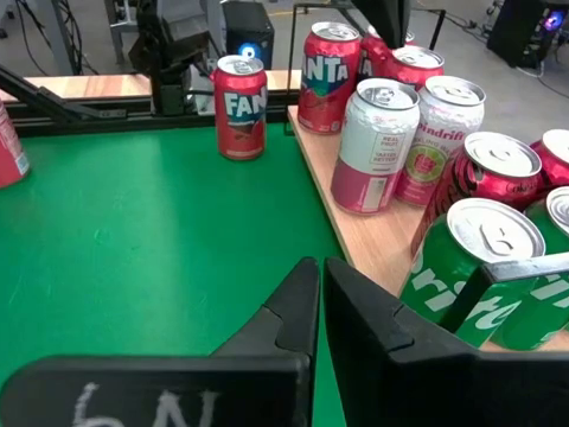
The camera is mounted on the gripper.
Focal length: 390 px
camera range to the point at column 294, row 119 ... 20.3in
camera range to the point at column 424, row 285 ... 9.1in
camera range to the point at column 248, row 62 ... 18.2in
